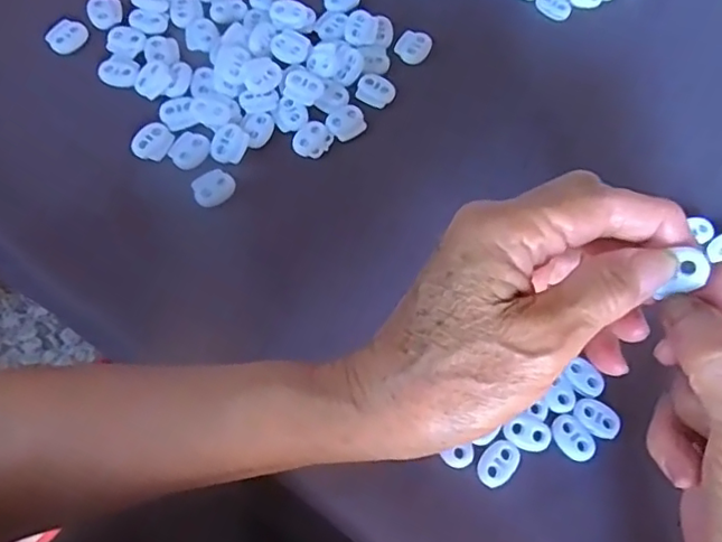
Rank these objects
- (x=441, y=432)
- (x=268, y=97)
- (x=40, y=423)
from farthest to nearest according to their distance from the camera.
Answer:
1. (x=268, y=97)
2. (x=40, y=423)
3. (x=441, y=432)

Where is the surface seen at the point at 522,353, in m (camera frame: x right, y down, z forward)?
(0.050, 0.025, 0.193)

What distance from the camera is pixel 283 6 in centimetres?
37.5

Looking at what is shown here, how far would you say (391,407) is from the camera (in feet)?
0.652

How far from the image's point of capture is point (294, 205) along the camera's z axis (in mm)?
359

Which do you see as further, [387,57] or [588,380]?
[387,57]

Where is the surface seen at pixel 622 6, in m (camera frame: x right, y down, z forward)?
(0.168, -0.169, 0.399)

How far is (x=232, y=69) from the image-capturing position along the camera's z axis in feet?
1.146

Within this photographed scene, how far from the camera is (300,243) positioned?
0.364 meters

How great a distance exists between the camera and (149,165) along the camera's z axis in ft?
1.122

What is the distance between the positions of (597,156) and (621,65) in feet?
0.213

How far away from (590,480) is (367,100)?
23.2 centimetres

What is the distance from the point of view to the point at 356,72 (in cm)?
36.4

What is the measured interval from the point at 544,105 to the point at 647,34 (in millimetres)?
87

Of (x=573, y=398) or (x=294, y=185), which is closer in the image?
(x=573, y=398)

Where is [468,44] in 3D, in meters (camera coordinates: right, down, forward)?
(0.066, -0.139, 0.383)

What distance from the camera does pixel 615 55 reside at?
0.383 m

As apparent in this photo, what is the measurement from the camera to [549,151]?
36.6 centimetres

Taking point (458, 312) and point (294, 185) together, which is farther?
point (294, 185)

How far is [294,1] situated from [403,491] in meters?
0.286

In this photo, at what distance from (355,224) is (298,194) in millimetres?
38

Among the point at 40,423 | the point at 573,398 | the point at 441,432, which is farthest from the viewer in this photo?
the point at 573,398

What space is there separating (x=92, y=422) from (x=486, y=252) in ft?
0.514
